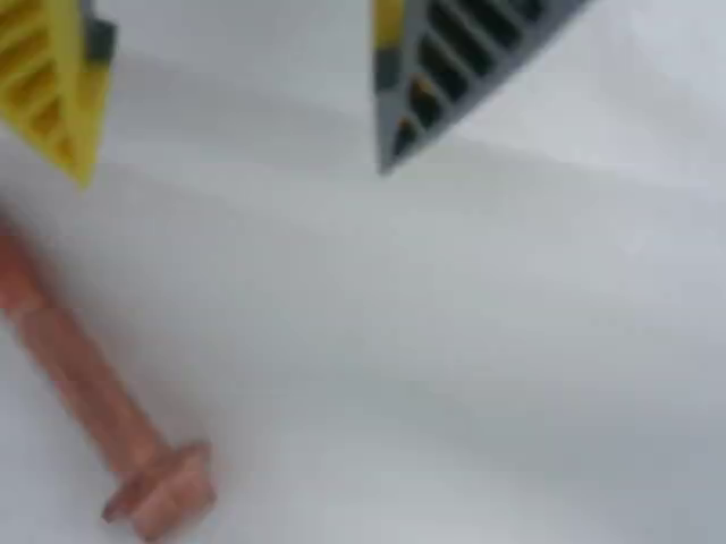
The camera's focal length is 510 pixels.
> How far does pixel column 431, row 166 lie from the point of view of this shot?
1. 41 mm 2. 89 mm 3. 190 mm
3
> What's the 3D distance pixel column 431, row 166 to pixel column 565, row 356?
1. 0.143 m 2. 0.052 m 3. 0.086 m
3
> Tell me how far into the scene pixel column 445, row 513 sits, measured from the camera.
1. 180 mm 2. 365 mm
1
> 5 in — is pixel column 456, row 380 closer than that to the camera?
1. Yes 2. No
2
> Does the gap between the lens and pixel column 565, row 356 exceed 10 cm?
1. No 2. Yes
2
